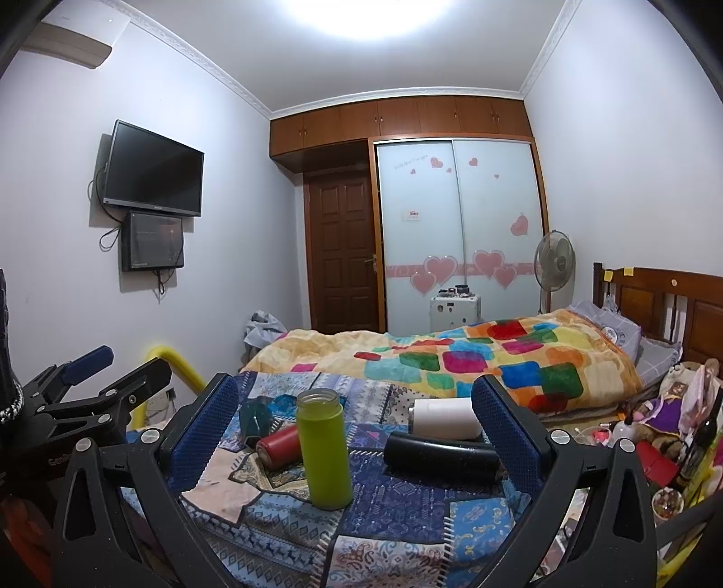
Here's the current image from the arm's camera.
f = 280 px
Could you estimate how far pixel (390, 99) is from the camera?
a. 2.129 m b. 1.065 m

a

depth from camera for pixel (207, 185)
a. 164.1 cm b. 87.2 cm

a

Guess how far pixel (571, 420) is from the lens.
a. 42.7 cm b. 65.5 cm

b

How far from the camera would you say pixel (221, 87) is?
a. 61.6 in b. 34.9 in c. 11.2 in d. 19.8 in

a

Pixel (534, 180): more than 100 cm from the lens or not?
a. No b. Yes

b

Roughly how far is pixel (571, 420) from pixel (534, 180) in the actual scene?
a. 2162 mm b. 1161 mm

a

